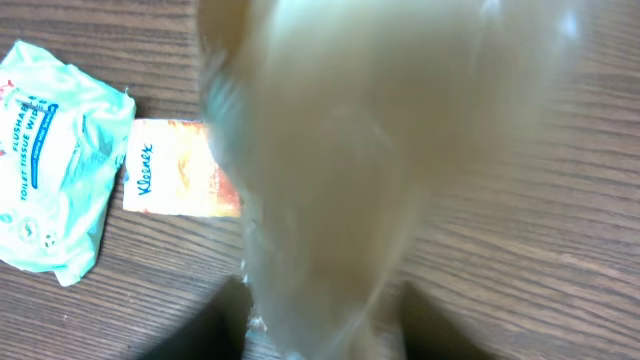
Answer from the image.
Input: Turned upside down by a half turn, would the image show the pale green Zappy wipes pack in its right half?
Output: Yes.
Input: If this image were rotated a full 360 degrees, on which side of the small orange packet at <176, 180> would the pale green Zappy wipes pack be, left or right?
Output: Left.
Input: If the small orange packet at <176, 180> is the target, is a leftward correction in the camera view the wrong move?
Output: No.
